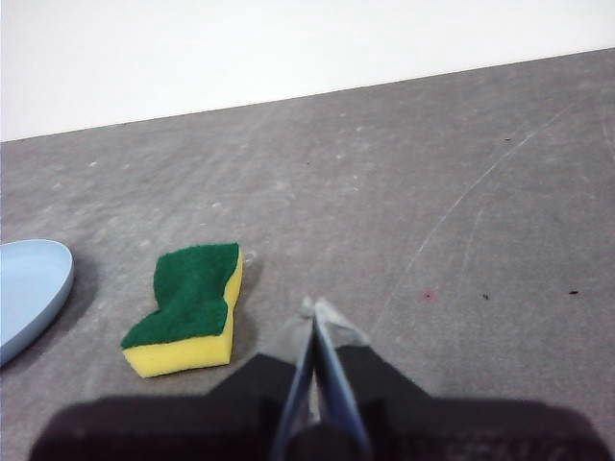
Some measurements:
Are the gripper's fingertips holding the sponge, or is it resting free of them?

The sponge is resting on the surface, free of the gripper.

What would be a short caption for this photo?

Sponge and light blue dish on a grey surface

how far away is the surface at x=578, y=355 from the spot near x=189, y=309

9.3 inches

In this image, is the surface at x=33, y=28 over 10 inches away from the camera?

yes

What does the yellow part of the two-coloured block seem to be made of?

Sponge foam

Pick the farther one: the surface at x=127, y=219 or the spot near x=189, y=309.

the surface at x=127, y=219

